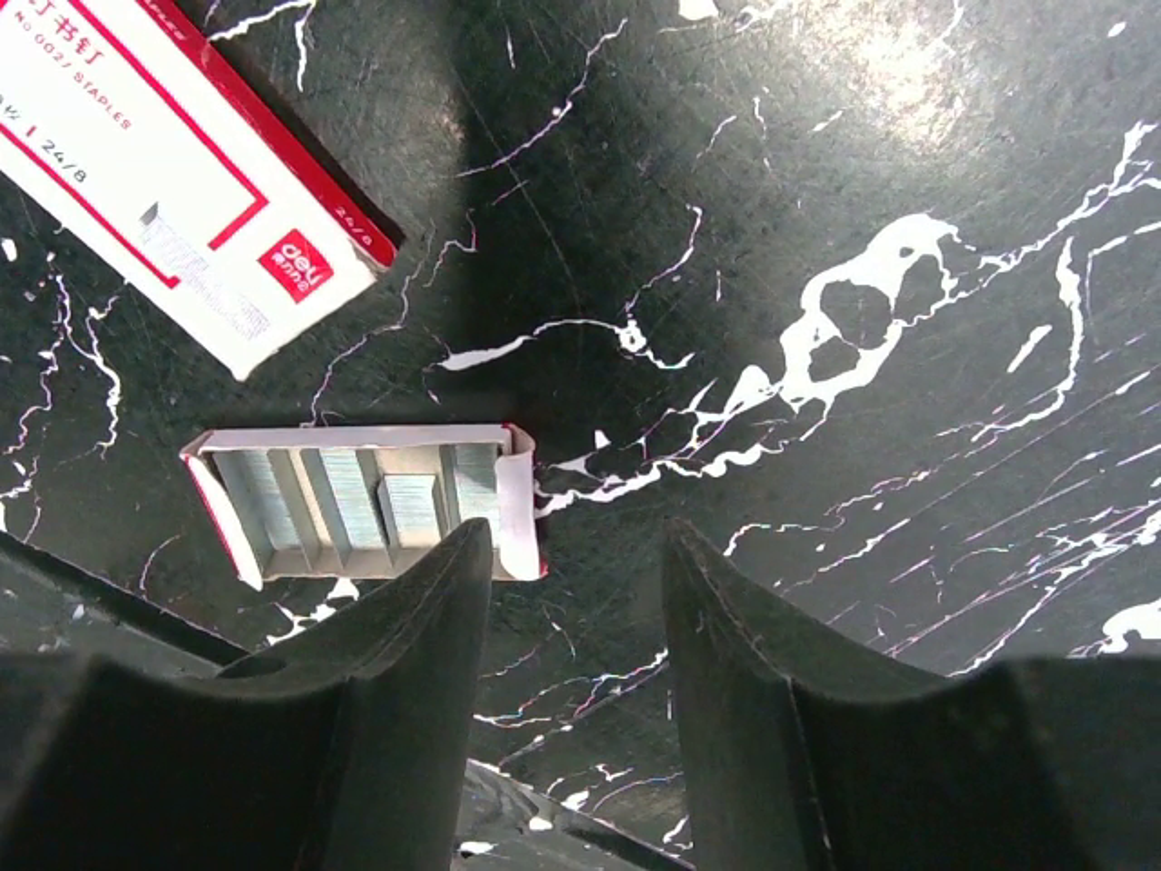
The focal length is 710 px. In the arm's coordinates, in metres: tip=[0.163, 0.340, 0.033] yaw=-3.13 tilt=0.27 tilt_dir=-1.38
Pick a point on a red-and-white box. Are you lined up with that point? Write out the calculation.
Red-and-white box: pixel (135, 135)
Spot straight below the gripper: (578, 485)
Offset right in the picture ~ -0.069 m
Offset up in the picture ~ 0.078 m
Picture right, in the arm's axes = (cos(yaw), sin(yaw)) = (cos(-3.13), sin(-3.13)) = (-1.000, -0.012)
Picture up, in the arm's axes = (-sin(yaw), cos(yaw)) = (0.012, -1.000)
Move = offset right * picture right + offset up * picture up = -0.069 * (-1.000, -0.012) + 0.078 * (0.012, -1.000) = (0.070, -0.077) m
New position = tip + move = (0.163, 0.340) + (0.070, -0.077) = (0.233, 0.263) m
Length of the move = sqrt(0.070**2 + (-0.077)**2) = 0.104 m
Lined up (within 0.02 m)? 0.104 >= 0.02, so no
